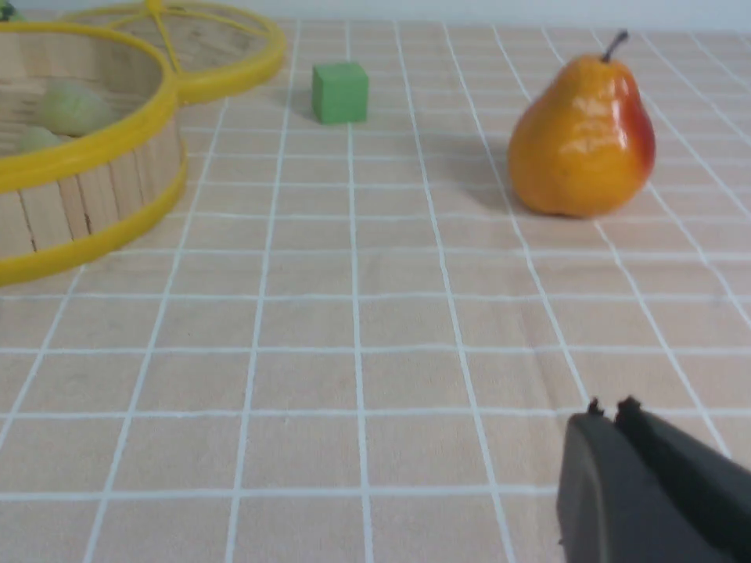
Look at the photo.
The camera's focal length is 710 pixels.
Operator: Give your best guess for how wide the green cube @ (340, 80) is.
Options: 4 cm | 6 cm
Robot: 4 cm
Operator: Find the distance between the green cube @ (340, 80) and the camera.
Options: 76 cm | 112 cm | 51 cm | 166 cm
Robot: 51 cm
